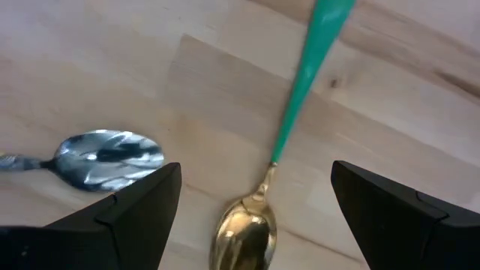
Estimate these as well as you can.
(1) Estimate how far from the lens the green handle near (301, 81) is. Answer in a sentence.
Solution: The camera is 5.8 inches from the green handle near (301, 81).
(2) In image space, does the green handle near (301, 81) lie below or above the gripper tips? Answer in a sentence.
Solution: In the photo, the green handle near (301, 81) is above the gripper tips.
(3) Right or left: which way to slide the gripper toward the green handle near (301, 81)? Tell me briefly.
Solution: Right for the green handle near (301, 81).
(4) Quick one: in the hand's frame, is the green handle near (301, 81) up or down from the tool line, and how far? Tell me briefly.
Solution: About 1.3 inches up.
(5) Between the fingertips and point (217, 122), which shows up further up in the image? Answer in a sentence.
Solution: Point (217, 122) is further up in the image.
